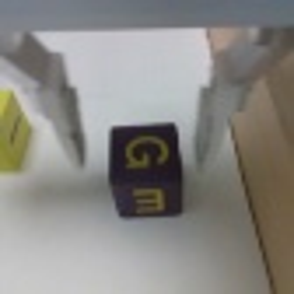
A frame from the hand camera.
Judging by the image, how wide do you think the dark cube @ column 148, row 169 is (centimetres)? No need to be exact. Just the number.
3

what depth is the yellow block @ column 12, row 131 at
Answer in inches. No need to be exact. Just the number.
8

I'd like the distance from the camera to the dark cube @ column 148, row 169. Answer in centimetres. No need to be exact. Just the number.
18

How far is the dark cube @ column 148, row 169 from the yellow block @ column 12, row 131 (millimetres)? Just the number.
90

